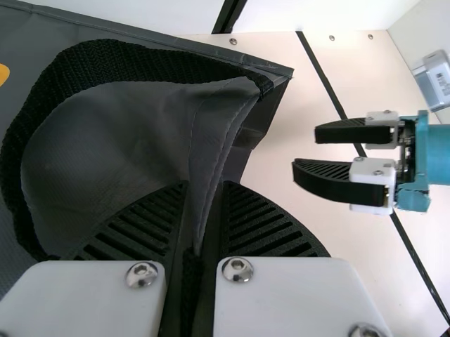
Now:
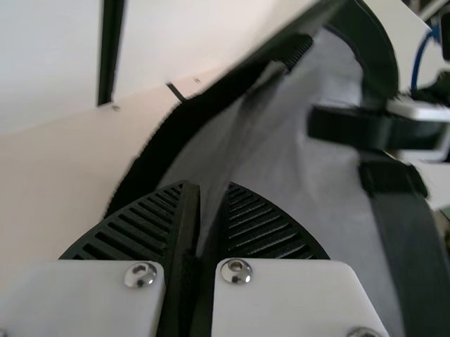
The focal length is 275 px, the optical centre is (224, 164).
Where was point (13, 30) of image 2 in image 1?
out of view
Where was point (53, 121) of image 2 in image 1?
[159, 33]
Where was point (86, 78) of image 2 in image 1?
out of view
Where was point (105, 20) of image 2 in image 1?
out of view
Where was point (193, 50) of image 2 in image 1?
out of view
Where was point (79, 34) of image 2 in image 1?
out of view
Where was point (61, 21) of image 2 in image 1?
out of view
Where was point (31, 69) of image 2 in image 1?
out of view
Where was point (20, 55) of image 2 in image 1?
out of view
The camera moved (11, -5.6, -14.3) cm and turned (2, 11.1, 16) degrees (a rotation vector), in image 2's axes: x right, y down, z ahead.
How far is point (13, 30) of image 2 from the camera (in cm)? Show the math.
Same point in image 1: out of view, so can't triangulate
Depth by eye: about 34.8 cm
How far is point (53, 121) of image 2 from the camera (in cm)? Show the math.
Same point in image 1: (159, 33)
Lens distortion: small
Corrected for the turn = (159, 33) rotated by (-2, -11.1, -16) degrees = (66, 66)
Disparity in y = 66 - 121 = -55 px
Pixels from centre = 66 - 164 = -98 px
Depth = (focal length * move down - pixels from centre * move ahead) / disparity = (275 * (-5.6) - (-98) * (-14.3)) / (-55) = (-1540 - 1401.4) / (-55) = -2941.4 / (-55) = 53.5 cm
